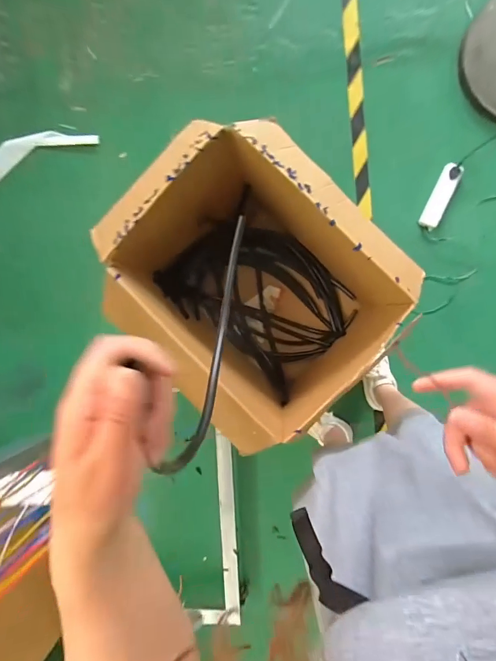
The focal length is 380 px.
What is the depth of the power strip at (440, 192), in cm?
114.8
